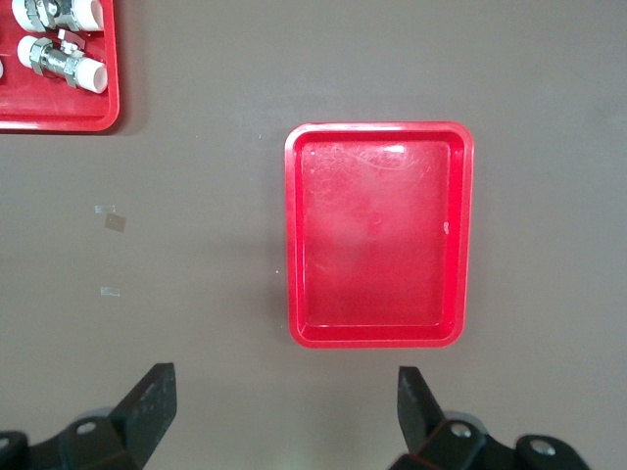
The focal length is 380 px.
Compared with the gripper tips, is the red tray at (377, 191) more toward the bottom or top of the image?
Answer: top
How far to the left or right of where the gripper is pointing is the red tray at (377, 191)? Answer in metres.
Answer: 0.107 right
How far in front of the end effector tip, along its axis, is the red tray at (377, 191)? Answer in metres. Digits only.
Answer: 0.411
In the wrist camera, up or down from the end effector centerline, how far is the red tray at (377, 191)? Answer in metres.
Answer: 0.080 up
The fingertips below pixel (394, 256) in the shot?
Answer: yes
